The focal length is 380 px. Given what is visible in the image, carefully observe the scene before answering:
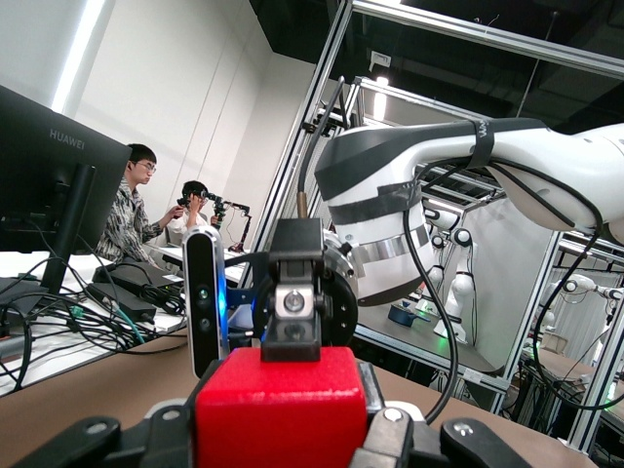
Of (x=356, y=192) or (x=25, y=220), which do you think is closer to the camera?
(x=356, y=192)

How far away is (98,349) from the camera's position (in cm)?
75.2

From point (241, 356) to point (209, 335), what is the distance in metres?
0.082

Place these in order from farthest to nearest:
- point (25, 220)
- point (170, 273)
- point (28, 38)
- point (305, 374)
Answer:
point (28, 38) → point (170, 273) → point (25, 220) → point (305, 374)

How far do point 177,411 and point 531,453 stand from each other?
1.200m

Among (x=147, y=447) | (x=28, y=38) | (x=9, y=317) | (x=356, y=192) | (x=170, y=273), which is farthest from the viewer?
(x=28, y=38)

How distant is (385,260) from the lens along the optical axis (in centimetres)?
37.2

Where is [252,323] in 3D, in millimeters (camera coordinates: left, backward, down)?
(38, -230, 52)

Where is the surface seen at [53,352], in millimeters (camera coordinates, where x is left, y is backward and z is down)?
(476, -680, 207)

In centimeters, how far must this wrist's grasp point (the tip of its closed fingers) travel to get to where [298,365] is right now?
4.4

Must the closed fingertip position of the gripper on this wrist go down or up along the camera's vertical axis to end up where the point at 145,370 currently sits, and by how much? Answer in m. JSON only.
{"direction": "down", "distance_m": 0.197}

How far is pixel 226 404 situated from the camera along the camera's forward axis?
0.104 meters

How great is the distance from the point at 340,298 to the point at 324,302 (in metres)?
0.067

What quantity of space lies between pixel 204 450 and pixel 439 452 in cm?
6.5

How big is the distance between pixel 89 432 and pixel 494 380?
6.800 feet

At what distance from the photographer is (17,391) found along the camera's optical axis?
545 mm

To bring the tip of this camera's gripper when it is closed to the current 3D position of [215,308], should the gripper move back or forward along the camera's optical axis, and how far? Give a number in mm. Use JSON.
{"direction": "forward", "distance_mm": 46}

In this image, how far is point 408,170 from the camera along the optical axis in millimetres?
373

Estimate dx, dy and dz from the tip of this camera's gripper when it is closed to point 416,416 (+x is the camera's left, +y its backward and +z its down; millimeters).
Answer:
(-43, 44, -5)

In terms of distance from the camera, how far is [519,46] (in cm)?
135.9

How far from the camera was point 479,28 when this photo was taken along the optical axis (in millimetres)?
1374

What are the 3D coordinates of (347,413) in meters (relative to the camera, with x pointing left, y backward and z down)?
(-0.009, -0.106, 0.050)

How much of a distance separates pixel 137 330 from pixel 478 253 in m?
2.545

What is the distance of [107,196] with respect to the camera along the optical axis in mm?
1072

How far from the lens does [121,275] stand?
108.8 cm

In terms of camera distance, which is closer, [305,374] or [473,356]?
[305,374]

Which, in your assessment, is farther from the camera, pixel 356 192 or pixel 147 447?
pixel 356 192
